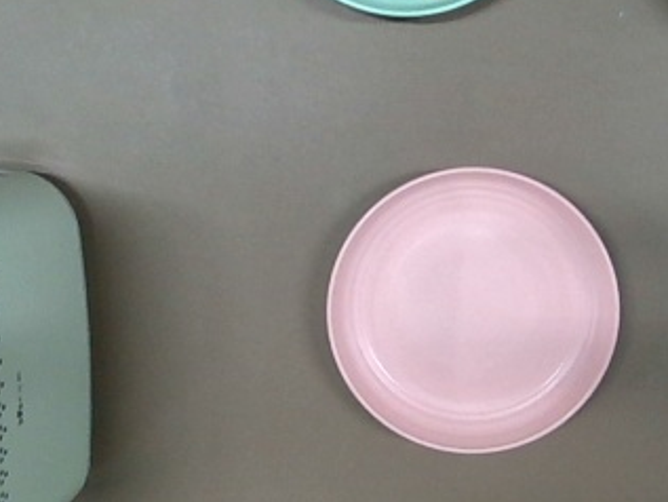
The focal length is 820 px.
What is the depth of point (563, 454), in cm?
59.3
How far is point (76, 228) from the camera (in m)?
0.565
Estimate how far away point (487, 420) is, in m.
0.581
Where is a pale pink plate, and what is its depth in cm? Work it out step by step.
Pixel: (475, 311)
Endpoints: (327, 310), (620, 310)
Span in the image = 620 − 327 = 293 px
True span ≈ 20.2 cm
Depth = focal length × true span ÷ span in the image = 820 × 20.2 ÷ 293 = 56.5 cm
